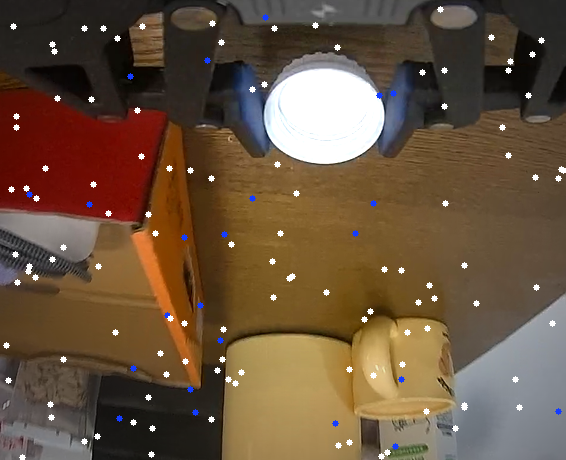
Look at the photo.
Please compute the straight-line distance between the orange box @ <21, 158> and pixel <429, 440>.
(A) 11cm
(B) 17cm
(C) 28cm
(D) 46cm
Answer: D
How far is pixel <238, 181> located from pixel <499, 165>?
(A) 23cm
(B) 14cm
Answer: B
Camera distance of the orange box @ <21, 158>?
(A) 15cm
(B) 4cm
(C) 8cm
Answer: A
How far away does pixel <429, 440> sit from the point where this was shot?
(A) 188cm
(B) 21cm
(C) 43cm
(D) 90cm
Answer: C
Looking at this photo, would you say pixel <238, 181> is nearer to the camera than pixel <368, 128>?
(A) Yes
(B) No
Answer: B
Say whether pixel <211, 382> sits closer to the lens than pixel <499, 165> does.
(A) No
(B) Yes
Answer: A
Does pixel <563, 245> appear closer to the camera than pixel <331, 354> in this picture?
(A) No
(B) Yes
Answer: B
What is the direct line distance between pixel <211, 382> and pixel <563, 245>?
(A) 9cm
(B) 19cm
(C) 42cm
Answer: C
